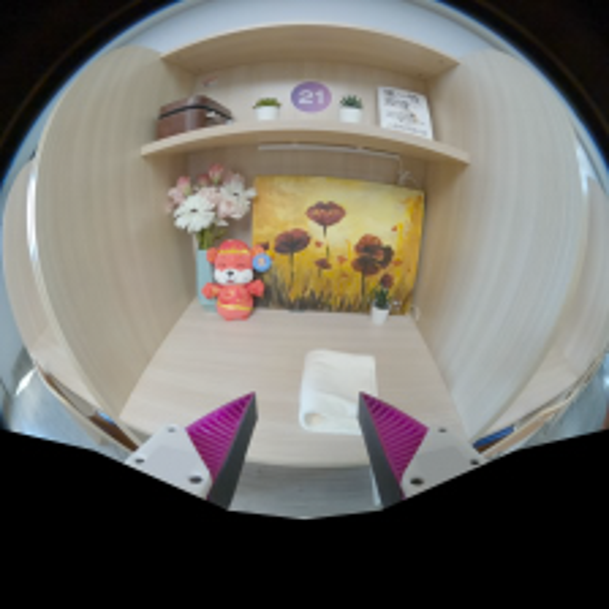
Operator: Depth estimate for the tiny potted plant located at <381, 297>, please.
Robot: 66.9cm
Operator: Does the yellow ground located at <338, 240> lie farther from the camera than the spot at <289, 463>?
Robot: Yes
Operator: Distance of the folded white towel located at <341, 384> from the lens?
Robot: 44.3cm
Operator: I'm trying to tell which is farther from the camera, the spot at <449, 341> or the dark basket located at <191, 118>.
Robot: The spot at <449, 341>
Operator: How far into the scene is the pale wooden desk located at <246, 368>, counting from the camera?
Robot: 52.4cm
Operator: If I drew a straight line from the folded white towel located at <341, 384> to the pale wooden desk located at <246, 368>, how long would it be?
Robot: 22.2cm
